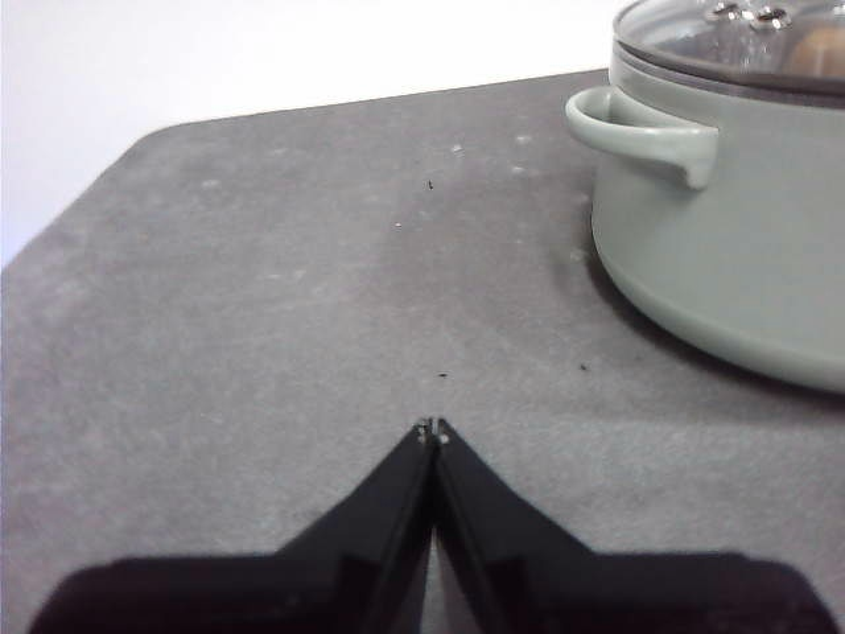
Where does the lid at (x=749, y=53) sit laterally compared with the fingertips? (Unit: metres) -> 0.18 m to the right
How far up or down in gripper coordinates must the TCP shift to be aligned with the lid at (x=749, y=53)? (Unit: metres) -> 0.09 m up
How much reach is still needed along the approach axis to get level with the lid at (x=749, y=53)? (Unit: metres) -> 0.27 m
